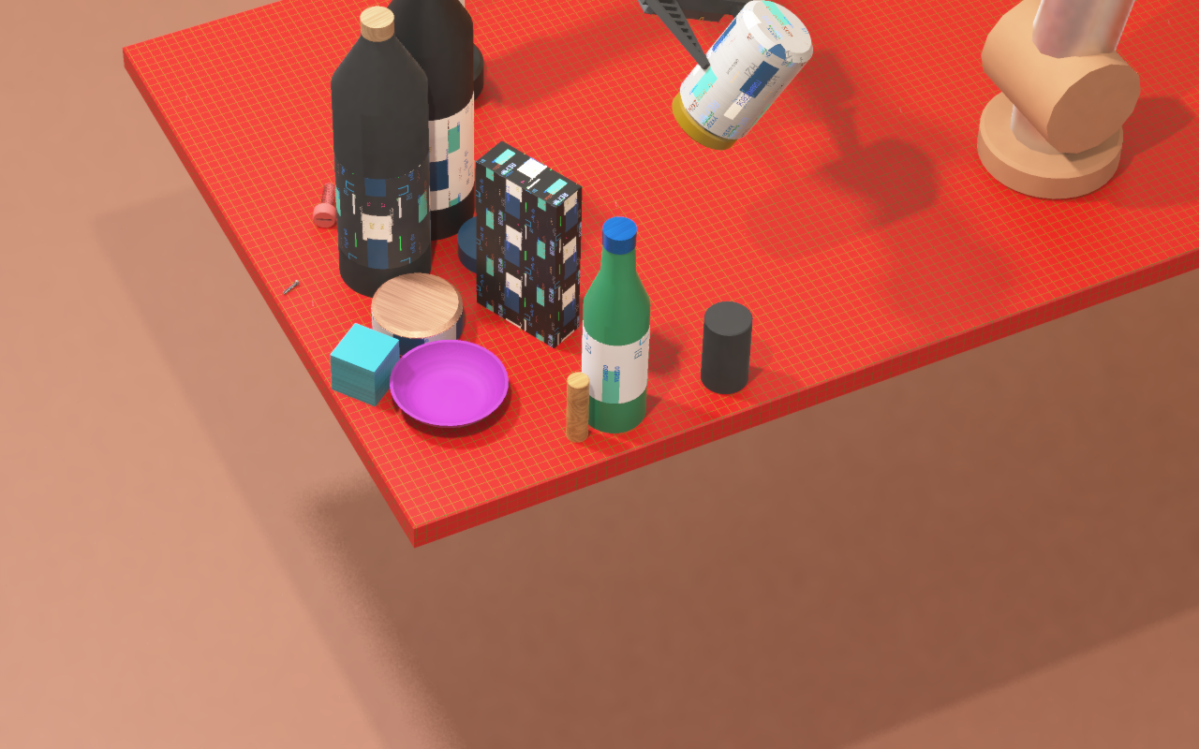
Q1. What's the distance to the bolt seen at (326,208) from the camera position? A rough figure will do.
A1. Roughly 3.3 meters.

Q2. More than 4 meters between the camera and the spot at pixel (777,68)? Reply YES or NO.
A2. NO.

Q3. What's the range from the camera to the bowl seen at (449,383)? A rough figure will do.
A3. Roughly 3.2 meters.

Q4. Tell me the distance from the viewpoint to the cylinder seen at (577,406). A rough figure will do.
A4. Roughly 3.1 meters.

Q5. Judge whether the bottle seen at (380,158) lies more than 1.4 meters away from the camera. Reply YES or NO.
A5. YES.

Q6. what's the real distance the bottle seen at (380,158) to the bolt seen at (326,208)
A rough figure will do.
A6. Roughly 0.2 meters.

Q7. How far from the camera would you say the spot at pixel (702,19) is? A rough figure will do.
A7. Roughly 3.1 meters.

